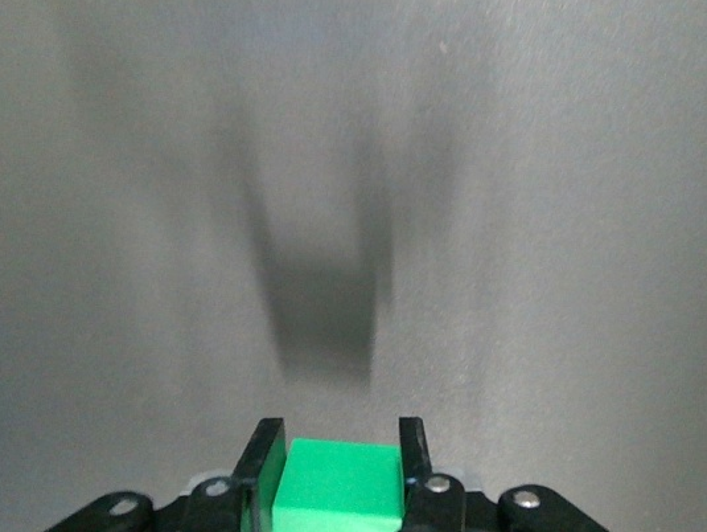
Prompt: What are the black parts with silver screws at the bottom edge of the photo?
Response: They are the fingers of a gripper.

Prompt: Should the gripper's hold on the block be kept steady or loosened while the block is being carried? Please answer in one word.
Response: Steady

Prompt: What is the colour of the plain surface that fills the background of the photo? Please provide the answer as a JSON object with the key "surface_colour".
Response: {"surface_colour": "grey"}

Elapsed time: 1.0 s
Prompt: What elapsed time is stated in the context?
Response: 1.0 s

Prompt: Less than 5 cm from the camera: is that where the green cube located at x=338, y=508 is?
Response: no

Prompt: Tell me how far it is between the spot at pixel x=97, y=454 and the green cube located at x=338, y=508.
Response: Roughly 15.9 cm in a straight line.

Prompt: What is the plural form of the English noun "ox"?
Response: The plural form of "ox" is "oxen".

